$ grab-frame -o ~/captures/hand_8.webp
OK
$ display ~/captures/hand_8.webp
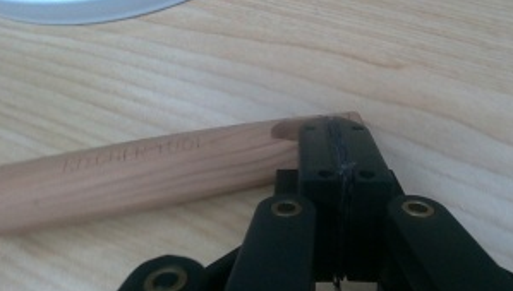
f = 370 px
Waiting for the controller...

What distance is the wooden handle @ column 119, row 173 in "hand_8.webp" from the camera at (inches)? 4.5 inches
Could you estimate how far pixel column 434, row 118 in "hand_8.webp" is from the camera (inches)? 4.9 inches
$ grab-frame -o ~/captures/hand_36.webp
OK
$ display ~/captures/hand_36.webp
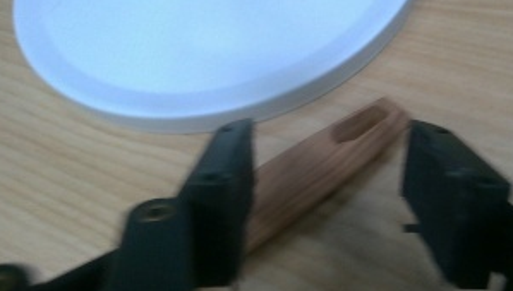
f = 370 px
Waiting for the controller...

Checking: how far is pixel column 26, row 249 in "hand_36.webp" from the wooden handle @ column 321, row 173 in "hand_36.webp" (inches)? 4.5 inches
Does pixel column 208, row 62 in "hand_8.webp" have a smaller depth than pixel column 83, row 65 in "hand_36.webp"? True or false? True
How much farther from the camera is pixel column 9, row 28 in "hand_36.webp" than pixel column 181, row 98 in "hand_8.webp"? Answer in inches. 2.6 inches
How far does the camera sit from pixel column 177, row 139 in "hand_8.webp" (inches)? 4.7 inches
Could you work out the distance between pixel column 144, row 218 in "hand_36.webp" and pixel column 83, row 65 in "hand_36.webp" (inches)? 4.9 inches
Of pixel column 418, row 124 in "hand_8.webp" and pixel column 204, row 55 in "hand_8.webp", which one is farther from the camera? Pixel column 204, row 55 in "hand_8.webp"
